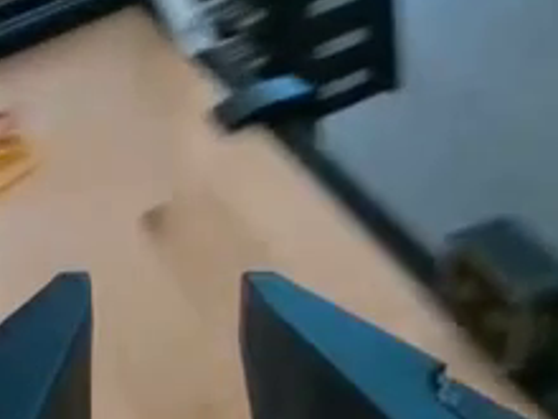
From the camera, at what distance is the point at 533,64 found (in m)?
1.893

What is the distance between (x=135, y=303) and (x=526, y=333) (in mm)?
178

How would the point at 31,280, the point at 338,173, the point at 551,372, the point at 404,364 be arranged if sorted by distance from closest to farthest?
the point at 404,364, the point at 551,372, the point at 31,280, the point at 338,173

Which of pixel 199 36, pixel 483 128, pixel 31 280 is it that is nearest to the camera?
pixel 31 280

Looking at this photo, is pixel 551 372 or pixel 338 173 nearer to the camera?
pixel 551 372

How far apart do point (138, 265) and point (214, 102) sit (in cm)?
14.4

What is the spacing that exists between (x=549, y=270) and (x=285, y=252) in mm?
134

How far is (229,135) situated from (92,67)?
0.149 m

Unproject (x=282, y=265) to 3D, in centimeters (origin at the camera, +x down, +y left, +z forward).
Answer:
(2.7, 0.0, 41.2)

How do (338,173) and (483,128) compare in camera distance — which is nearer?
(338,173)

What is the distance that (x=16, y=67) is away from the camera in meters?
0.605

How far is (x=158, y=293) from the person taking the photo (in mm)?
409

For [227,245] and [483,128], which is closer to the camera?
[227,245]

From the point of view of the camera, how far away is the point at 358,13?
743mm

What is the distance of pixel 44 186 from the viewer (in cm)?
48.8

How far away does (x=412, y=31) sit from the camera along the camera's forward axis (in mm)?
2072

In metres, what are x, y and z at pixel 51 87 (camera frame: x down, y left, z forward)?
(-0.088, 0.163, 0.574)

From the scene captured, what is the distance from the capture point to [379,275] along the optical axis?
0.401 m

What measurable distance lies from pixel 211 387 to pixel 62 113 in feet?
0.862

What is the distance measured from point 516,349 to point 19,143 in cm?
33.6

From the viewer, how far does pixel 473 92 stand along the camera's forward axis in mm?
1854

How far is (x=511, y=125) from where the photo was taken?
5.731 ft

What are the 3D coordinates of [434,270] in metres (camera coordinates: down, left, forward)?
(0.027, -0.068, 0.398)
